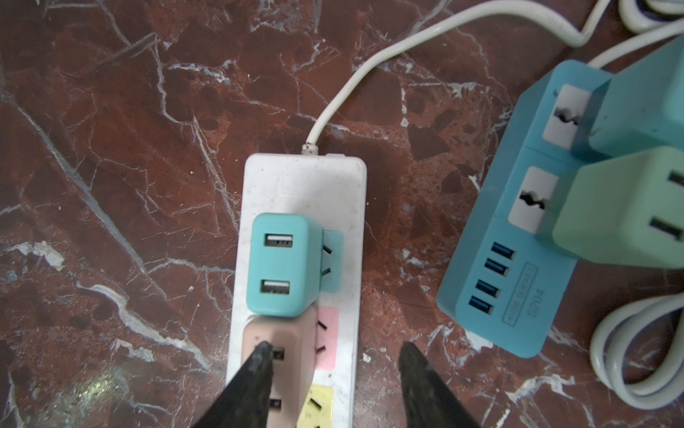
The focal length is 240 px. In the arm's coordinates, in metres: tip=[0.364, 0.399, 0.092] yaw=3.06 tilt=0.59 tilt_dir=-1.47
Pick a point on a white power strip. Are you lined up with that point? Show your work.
White power strip: at (312, 186)
Going straight down, the gripper lands at: (339, 316)
Offset right in the picture ≈ -0.017 m
Offset up in the picture ≈ 0.073 m
Picture right, in the arm's axes = (cos(yaw), sin(yaw)) = (cos(3.06), sin(3.06)) = (-0.997, 0.082)
Picture up, in the arm's axes = (-sin(yaw), cos(yaw)) = (-0.082, -0.997)
Move = offset right × picture right + offset up × picture up = -0.017 × (-0.997, 0.082) + 0.073 × (-0.082, -0.997) = (0.011, -0.074) m
New position = tip + move = (0.364, 0.399) + (0.011, -0.074) = (0.375, 0.325) m
Length of the move = √(0.011² + (-0.074)²) = 0.075 m
Lined up (within 0.02 m)? 0.075 ≥ 0.02, so no
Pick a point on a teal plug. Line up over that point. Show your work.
Teal plug: at (286, 253)
Going straight down, the gripper lands at: (339, 316)
Offset right in the picture ≈ -0.019 m
Offset up in the picture ≈ 0.036 m
Picture right, in the arm's axes = (cos(yaw), sin(yaw)) = (cos(3.06), sin(3.06)) = (-0.997, 0.082)
Picture up, in the arm's axes = (-sin(yaw), cos(yaw)) = (-0.082, -0.997)
Move = offset right × picture right + offset up × picture up = -0.019 × (-0.997, 0.082) + 0.036 × (-0.082, -0.997) = (0.016, -0.037) m
New position = tip + move = (0.364, 0.399) + (0.016, -0.037) = (0.380, 0.362) m
Length of the move = √(0.016² + (-0.037)²) = 0.040 m
Lined up before the move (within 0.02 m)? 0.040 ≥ 0.02, so no
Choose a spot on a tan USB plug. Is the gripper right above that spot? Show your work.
Tan USB plug: at (288, 333)
Going straight down, the gripper lands at: (339, 316)
Offset right in the picture ≈ -0.018 m
Offset up in the picture ≈ 0.006 m, ignoring height (the point only appears below the landing spot because of the viewpoint)
Picture right, in the arm's axes = (cos(yaw), sin(yaw)) = (cos(3.06), sin(3.06)) = (-0.997, 0.082)
Picture up, in the arm's axes = (-sin(yaw), cos(yaw)) = (-0.082, -0.997)
Move = offset right × picture right + offset up × picture up = -0.018 × (-0.997, 0.082) + 0.006 × (-0.082, -0.997) = (0.017, -0.007) m
New position = tip + move = (0.364, 0.399) + (0.017, -0.007) = (0.381, 0.392) m
Length of the move = √(0.017² + (-0.007)²) = 0.018 m
Lined up (within 0.02 m)? 0.018 < 0.02, so yes
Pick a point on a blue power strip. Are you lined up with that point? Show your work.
Blue power strip: at (507, 278)
Going straight down, the gripper lands at: (339, 316)
Offset right in the picture ≈ 0.095 m
Offset up in the picture ≈ 0.022 m
Picture right, in the arm's axes = (cos(yaw), sin(yaw)) = (cos(3.06), sin(3.06)) = (-0.997, 0.082)
Picture up, in the arm's axes = (-sin(yaw), cos(yaw)) = (-0.082, -0.997)
Move = offset right × picture right + offset up × picture up = 0.095 × (-0.997, 0.082) + 0.022 × (-0.082, -0.997) = (-0.097, -0.014) m
New position = tip + move = (0.364, 0.399) + (-0.097, -0.014) = (0.267, 0.385) m
Length of the move = √((-0.097)² + (-0.014)²) = 0.098 m
Lined up (within 0.02 m)? 0.098 ≥ 0.02, so no
